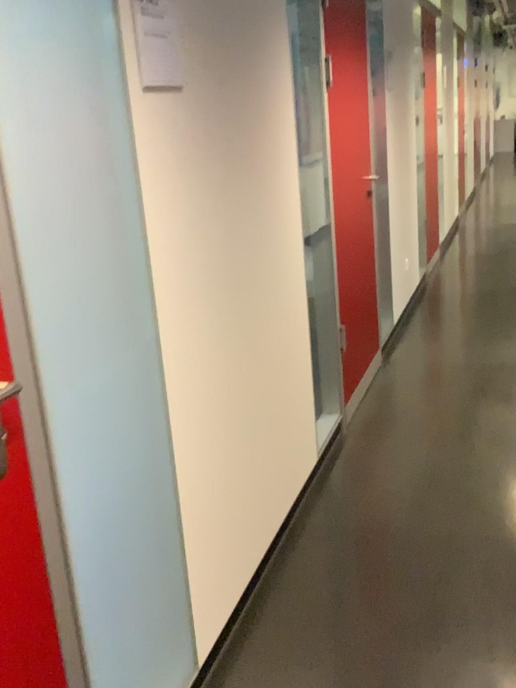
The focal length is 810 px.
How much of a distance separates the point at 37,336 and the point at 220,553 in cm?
108

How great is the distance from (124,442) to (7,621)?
47 centimetres

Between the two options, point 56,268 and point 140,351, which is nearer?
point 56,268

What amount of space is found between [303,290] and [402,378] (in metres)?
1.40

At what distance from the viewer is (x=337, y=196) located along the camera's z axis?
148 inches

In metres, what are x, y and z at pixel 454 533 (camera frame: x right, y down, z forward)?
(0.66, 0.64, 2.72)

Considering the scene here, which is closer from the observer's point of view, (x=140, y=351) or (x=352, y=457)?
(x=140, y=351)

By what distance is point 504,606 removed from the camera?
2.32 m

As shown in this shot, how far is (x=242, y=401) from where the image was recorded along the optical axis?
7.88 feet

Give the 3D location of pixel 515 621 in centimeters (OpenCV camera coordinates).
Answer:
(72, 77, 225)

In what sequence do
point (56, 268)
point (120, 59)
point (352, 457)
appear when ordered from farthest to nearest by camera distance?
point (352, 457) → point (120, 59) → point (56, 268)

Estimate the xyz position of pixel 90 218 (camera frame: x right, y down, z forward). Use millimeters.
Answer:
(-323, -242, 1584)

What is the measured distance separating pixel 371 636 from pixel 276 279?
116cm

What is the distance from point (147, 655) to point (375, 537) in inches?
44.6

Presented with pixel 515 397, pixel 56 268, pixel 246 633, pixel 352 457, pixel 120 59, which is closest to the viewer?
pixel 56 268

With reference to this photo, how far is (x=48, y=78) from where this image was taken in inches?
55.7

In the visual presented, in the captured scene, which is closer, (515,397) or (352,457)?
(352,457)

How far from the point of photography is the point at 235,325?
233 centimetres

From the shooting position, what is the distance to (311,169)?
11.2ft

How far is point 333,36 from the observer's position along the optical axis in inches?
145

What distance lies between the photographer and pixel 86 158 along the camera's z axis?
61.6 inches

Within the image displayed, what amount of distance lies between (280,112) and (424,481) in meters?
1.48

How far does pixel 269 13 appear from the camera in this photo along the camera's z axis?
2555 mm
